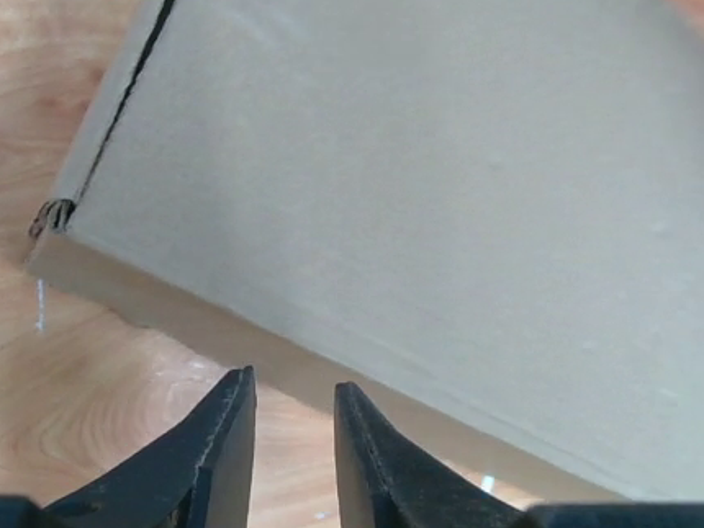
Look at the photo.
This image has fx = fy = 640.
distance from camera to the surface at 190,71 - 154 mm
distance from camera to the surface at 467,492 - 81 mm
distance from camera to the paper box at pixel 449,157 - 194 mm
distance from camera to the surface at 22,15 - 192 mm
